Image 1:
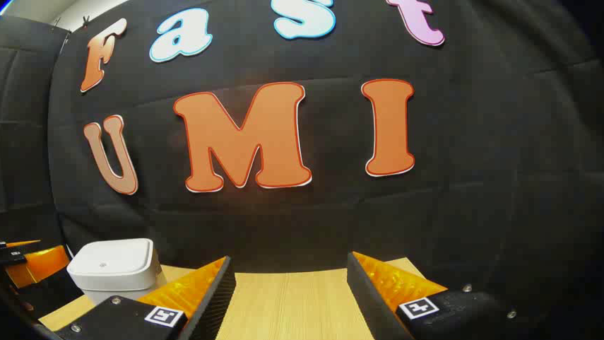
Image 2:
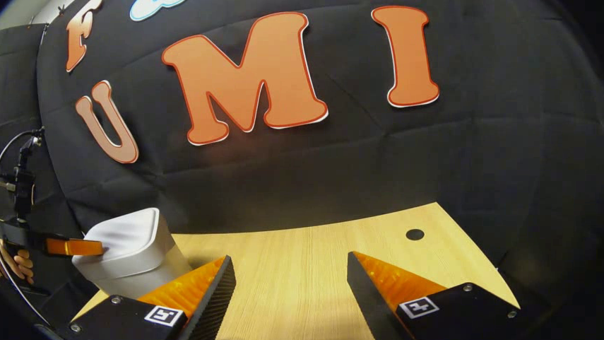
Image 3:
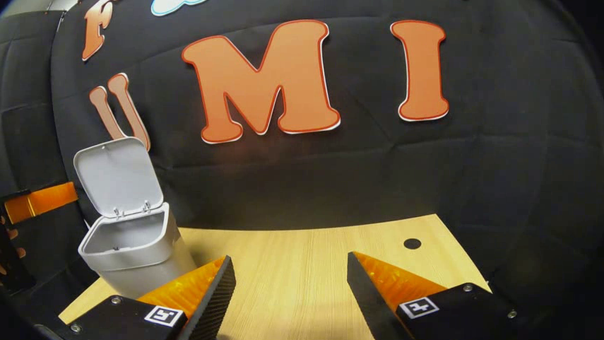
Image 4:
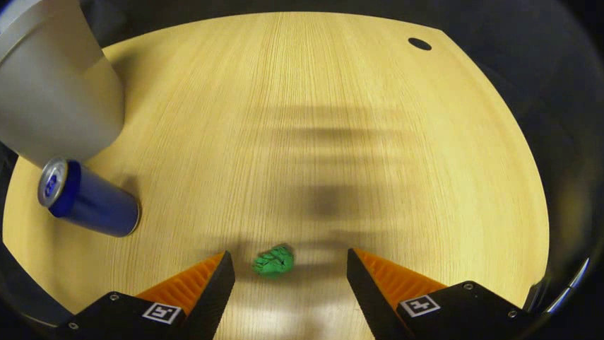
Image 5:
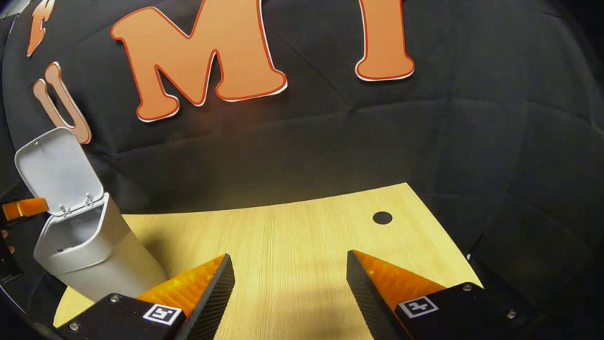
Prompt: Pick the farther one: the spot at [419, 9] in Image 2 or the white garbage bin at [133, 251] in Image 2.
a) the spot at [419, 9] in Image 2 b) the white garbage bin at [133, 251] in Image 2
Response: a

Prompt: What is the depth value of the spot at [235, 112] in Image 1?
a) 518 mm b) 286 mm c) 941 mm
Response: a

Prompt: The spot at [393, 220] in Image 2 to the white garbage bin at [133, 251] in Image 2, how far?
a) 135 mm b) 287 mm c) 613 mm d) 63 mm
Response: c

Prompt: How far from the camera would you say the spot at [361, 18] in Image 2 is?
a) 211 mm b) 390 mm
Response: b

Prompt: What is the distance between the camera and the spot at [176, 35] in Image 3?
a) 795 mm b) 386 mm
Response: b

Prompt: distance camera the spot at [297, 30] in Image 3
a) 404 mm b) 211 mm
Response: a

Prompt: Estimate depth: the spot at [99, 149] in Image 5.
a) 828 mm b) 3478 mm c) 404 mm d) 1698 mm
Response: c

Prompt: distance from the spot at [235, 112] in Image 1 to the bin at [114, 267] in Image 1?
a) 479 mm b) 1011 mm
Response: a

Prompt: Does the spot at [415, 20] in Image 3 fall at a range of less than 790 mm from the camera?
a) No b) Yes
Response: b

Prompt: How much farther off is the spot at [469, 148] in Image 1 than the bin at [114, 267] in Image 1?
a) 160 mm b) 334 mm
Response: b

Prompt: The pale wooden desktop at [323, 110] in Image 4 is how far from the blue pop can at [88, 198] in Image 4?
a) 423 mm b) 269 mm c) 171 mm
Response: b

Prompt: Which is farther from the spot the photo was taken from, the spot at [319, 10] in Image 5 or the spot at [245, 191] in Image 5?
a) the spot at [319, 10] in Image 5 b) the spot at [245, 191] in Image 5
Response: b

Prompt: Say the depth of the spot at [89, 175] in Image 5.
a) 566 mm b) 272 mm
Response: b

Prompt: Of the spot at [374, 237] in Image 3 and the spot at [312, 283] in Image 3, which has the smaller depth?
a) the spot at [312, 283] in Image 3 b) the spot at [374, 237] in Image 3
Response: a

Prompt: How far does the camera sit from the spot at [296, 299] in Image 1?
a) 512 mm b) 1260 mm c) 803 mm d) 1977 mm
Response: a

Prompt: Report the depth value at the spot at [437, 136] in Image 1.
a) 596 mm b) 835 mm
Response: a

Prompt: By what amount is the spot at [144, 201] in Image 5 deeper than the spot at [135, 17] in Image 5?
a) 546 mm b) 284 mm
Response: b

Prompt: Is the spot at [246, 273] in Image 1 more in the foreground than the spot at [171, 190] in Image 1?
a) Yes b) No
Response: b

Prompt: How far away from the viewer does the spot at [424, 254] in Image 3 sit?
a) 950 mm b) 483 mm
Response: b

